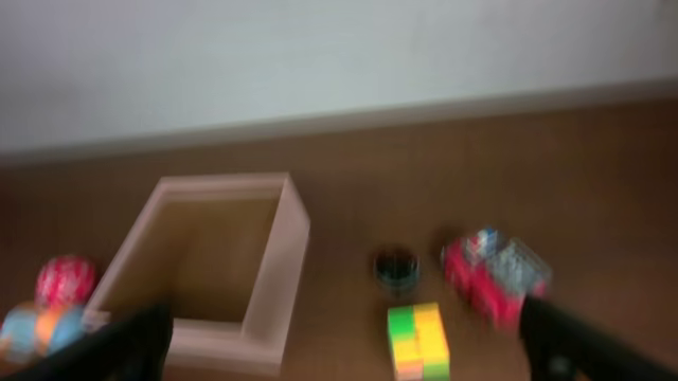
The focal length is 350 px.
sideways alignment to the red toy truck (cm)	15.0 to the right
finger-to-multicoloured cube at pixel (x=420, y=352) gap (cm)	25.7
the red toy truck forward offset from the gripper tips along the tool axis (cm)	19.3
